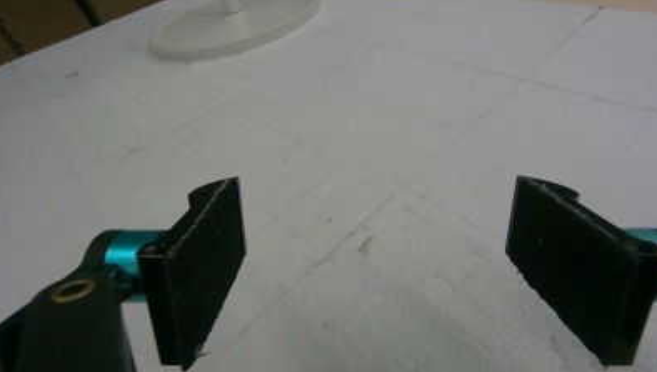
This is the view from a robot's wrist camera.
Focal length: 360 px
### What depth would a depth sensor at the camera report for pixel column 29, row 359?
48 millimeters.

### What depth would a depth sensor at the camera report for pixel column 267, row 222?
189 millimeters.

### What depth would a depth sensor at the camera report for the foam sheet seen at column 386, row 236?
166 millimeters.

